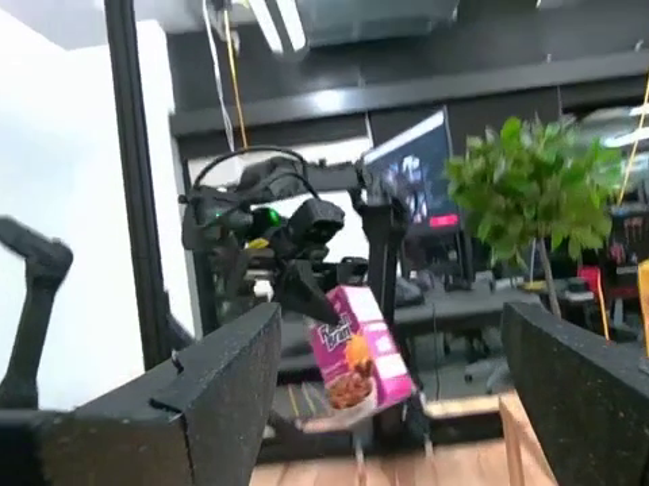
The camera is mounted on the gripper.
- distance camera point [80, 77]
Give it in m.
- 2.94 meters
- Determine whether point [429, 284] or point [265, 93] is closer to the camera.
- Point [429, 284]
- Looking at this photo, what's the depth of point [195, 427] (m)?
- 0.06 meters
